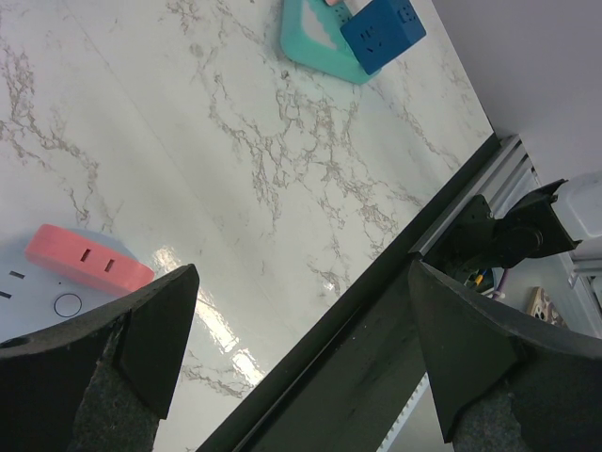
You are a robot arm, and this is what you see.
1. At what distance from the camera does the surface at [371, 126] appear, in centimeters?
46.0 cm
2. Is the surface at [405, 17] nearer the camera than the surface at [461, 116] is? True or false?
true
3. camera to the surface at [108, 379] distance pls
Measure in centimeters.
8.3 cm
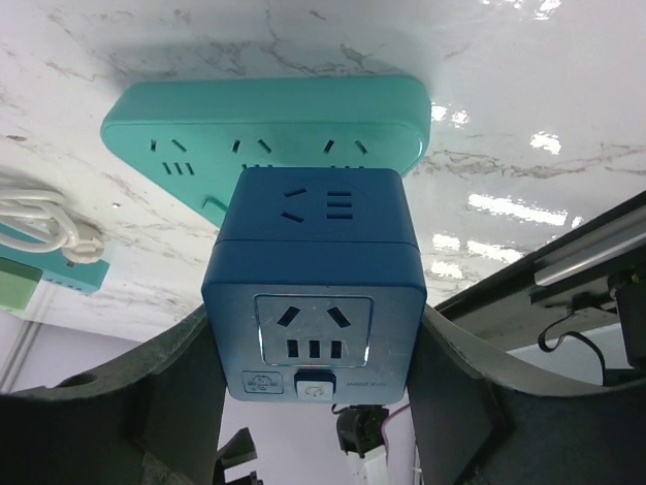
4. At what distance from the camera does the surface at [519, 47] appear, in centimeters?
15.1 cm
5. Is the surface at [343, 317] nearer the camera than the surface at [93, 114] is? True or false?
true
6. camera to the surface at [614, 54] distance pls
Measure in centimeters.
14.8 cm
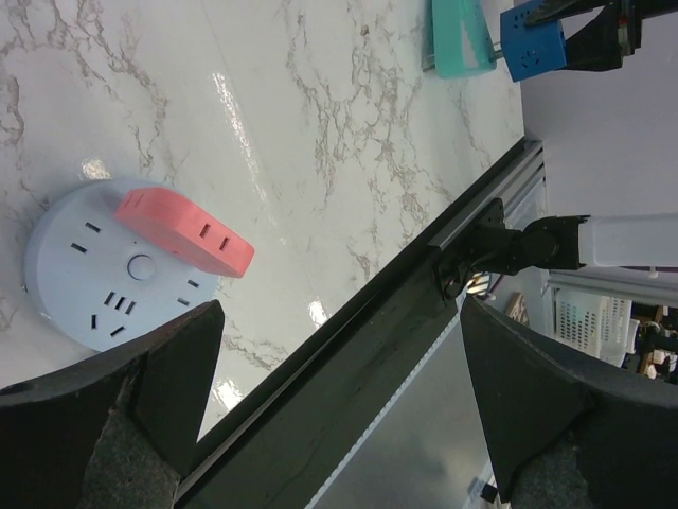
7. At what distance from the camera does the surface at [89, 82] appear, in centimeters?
23.3 cm
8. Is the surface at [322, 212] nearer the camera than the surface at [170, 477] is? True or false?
false
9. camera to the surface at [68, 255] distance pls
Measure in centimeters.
21.0 cm
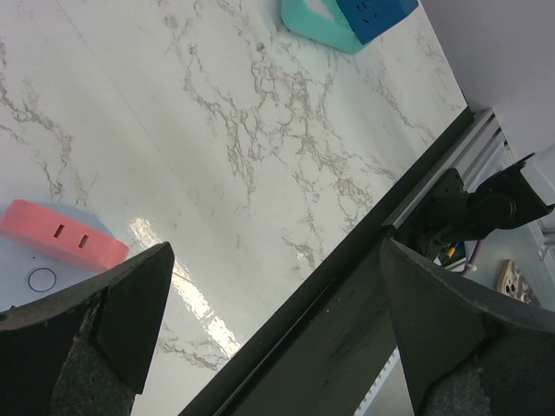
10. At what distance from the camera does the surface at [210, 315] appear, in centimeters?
31.7 cm
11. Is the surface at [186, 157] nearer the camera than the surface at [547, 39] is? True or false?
true
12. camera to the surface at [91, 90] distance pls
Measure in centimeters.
28.5 cm
